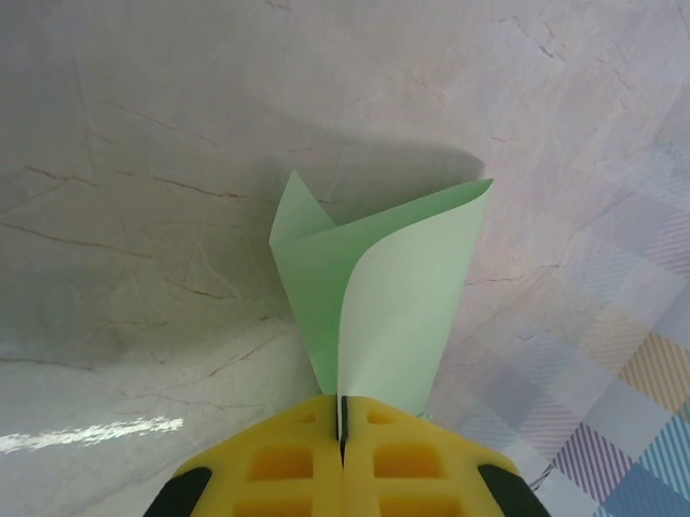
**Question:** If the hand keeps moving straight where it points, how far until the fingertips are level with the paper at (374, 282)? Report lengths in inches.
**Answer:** It's 1.1 inches.

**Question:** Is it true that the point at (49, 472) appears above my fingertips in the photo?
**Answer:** No.

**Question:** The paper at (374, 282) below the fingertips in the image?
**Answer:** No.

